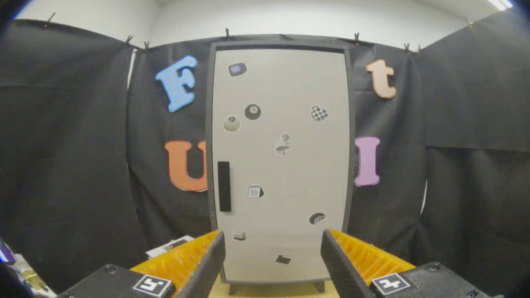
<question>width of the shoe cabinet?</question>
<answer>~0.389 m</answer>
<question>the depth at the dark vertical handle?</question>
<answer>~0.529 m</answer>
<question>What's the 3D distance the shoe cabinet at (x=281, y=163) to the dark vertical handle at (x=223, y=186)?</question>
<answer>~0.164 m</answer>
